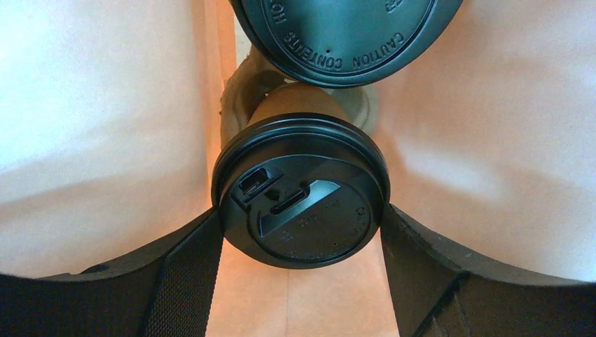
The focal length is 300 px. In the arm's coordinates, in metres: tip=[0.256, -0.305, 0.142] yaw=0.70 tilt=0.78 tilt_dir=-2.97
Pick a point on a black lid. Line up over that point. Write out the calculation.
Black lid: pixel (301, 179)
Going straight down, the gripper lands at: (302, 207)
Offset right in the image ≈ 0.007 m
Offset up in the image ≈ 0.024 m
Image right, in the arm's axes = (cos(yaw), sin(yaw)) = (cos(0.70), sin(0.70)) = (0.765, 0.644)
Image up, in the arm's axes = (-sin(yaw), cos(yaw)) = (-0.644, 0.765)
Move = offset right × image right + offset up × image up = 0.007 × (0.765, 0.644) + 0.024 × (-0.644, 0.765) = (-0.010, 0.023) m
Target = tip + move = (0.256, -0.305) + (-0.010, 0.023) = (0.246, -0.282) m
Length of the move = √((-0.010)² + 0.023²) = 0.025 m
Already lined up (within 0.02 m)? 0.025 ≥ 0.02, so no
